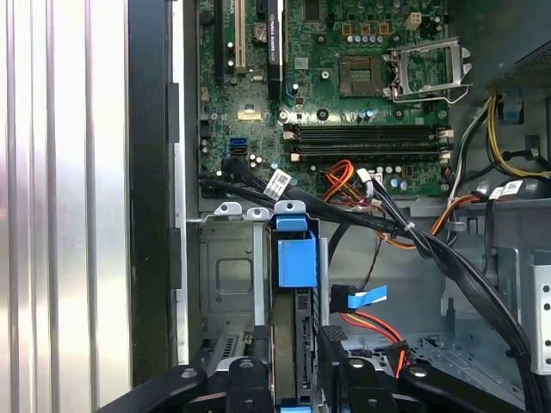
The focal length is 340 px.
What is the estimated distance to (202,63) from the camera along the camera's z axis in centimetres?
33.1

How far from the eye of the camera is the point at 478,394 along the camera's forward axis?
9.7cm

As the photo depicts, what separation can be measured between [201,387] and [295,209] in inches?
4.21

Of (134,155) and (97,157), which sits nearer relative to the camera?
(134,155)

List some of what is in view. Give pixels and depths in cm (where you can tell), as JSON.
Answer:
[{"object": "cage", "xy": [229, 275], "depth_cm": 34.1}, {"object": "blue flat wire plug", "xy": [365, 297]}, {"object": "disk", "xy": [296, 262], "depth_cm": 18.9}]

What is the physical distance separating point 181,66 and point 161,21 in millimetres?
23

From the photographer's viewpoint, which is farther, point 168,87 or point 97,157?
point 97,157

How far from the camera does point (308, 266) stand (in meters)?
0.19

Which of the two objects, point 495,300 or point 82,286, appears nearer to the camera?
point 495,300

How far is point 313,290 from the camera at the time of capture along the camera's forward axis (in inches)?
7.65

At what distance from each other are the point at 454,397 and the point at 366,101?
28.9cm

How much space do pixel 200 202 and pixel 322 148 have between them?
5.07 inches

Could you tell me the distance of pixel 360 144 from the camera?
0.33 metres

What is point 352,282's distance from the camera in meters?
0.35

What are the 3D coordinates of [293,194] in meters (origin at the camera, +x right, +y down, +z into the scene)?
(0.015, -0.012, 0.259)

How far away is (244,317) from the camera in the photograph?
340mm

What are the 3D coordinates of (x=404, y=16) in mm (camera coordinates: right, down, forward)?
(130, -192, 335)

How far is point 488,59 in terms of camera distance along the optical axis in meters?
0.28
